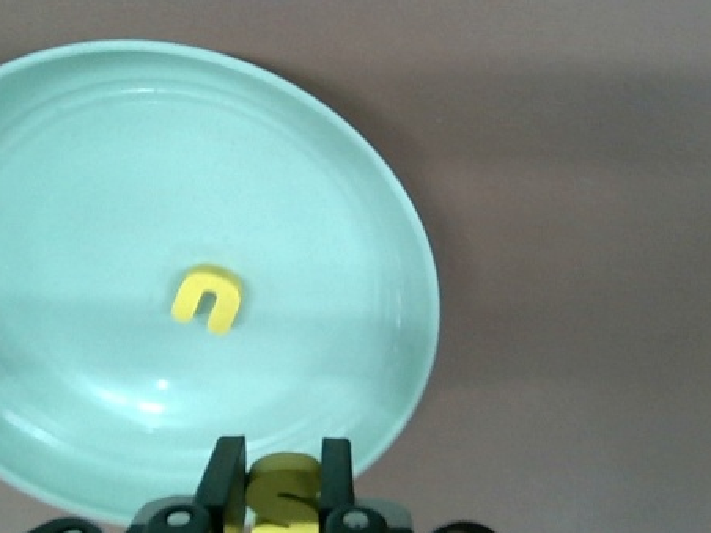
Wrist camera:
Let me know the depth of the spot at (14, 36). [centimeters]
19.2
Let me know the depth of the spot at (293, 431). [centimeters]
26.2
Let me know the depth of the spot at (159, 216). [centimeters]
21.9
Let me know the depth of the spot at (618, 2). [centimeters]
19.9
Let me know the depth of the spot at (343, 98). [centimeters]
20.8
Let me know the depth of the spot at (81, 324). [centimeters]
23.7
